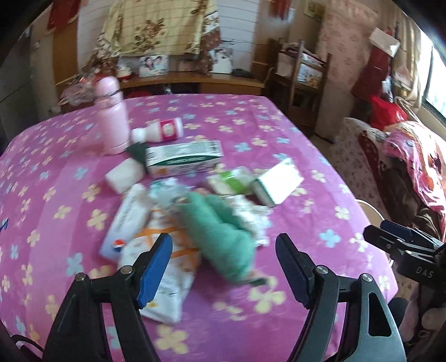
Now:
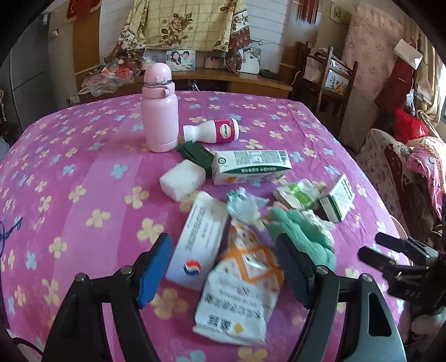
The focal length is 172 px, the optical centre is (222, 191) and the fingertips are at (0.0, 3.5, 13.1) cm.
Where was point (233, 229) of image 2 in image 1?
[152, 212]
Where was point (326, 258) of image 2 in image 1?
[234, 240]
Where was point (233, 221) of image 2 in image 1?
[156, 206]
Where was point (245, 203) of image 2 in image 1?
[167, 190]
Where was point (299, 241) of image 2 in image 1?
[205, 222]
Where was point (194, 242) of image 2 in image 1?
[122, 225]
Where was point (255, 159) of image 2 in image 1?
[183, 151]
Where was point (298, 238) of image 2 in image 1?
[204, 220]
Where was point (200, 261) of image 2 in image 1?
[124, 240]
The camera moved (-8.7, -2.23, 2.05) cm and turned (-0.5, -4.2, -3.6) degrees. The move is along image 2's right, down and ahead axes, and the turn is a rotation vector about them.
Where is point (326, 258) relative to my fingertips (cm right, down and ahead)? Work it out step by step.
In image 1: (234, 240)
Lens distortion: too large to triangulate
Estimated depth ≈ 14.7 cm
Right of the camera ≈ 11.0 cm
Down from the camera ≈ 7.1 cm
From the fingertips = (right, down, depth) - fingertips = (11.0, 7.1, 14.7) - (0.0, 3.5, 13.1) = (11.0, 3.6, 1.6) cm
Is that point where the fingertips would close? no
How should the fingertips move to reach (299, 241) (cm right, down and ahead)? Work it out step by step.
In image 1: (205, 222)
Lens distortion: too large to triangulate
Estimated depth ≈ 16.0 cm
Right of the camera ≈ 8.0 cm
Down from the camera ≈ 5.2 cm
From the fingertips = (right, down, depth) - fingertips = (8.0, 5.2, 16.0) - (0.0, 3.5, 13.1) = (8.0, 1.7, 2.9) cm
Is that point where the fingertips would close? no
